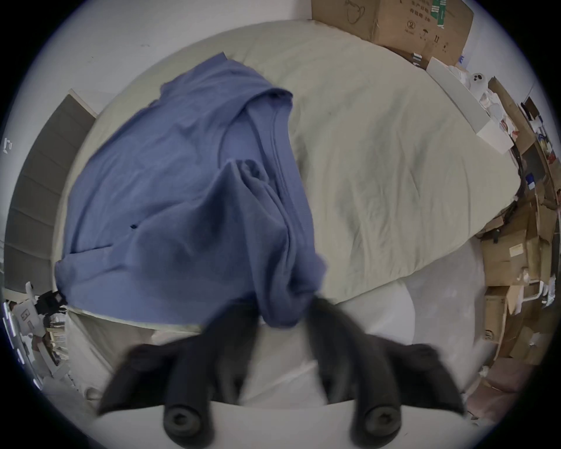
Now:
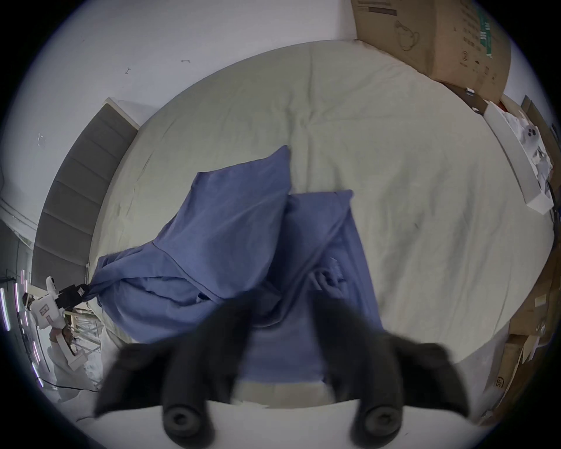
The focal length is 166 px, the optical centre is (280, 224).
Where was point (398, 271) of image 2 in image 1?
[314, 144]
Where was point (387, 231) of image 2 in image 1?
[299, 118]
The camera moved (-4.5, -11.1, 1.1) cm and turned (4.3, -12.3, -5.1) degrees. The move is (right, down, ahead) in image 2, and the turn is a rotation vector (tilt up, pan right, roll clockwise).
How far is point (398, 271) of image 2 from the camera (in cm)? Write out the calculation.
Same point in image 1: (314, 144)
Lens distortion: too large to triangulate
Estimated depth ≈ 13.5 cm
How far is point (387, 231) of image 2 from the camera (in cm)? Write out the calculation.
Same point in image 1: (299, 118)
Lens distortion: too large to triangulate
Estimated depth ≈ 15.1 cm
